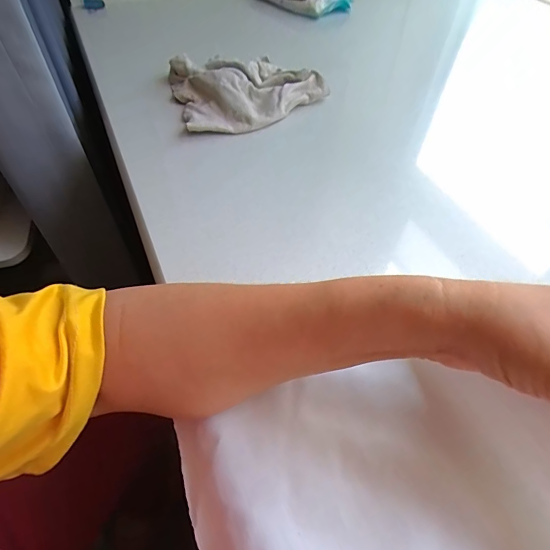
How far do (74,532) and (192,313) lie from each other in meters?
0.460

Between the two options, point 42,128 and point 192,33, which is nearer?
point 42,128

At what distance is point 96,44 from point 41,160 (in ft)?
1.460

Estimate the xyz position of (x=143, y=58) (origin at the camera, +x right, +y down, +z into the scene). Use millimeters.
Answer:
(-308, -509, 895)

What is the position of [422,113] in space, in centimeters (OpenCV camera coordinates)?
(47.7, -52.2, 123.2)

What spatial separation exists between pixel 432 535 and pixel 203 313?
0.580ft

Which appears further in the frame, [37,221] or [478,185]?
[478,185]

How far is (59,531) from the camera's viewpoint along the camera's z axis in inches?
18.86

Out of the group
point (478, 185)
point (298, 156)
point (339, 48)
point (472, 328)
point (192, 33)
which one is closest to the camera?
point (472, 328)

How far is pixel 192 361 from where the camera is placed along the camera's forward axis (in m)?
0.218

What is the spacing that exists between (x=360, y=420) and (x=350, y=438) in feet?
0.045

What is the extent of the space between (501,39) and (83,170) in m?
1.153

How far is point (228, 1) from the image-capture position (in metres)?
0.833

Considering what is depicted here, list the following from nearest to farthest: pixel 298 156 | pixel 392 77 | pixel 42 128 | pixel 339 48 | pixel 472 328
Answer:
pixel 472 328
pixel 42 128
pixel 339 48
pixel 392 77
pixel 298 156

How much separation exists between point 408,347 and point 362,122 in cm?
114.6

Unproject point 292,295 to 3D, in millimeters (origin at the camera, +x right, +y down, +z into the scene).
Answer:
(10, 11, 211)

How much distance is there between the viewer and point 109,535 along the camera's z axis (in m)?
0.699

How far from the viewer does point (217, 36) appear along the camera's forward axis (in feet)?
2.972

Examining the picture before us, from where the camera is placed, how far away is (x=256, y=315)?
0.696 ft

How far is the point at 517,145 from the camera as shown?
1.248 m

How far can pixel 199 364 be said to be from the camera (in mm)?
217

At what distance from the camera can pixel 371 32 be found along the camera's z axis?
0.965 meters

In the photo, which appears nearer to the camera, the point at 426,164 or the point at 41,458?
the point at 41,458
